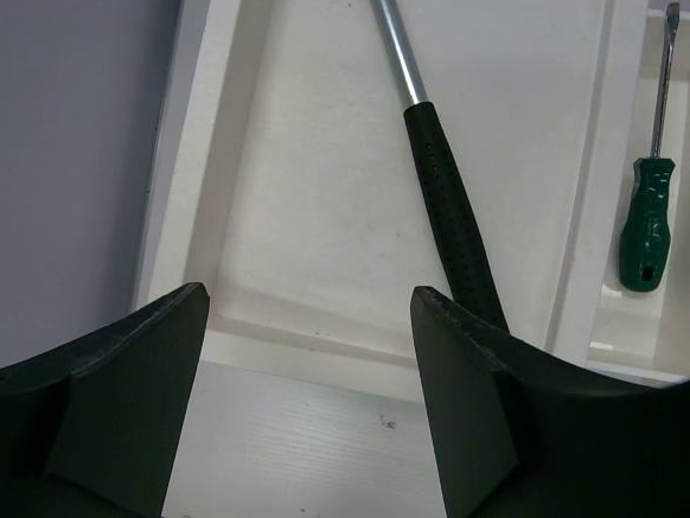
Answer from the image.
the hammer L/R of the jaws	Right
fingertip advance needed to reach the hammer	5.1 centimeters
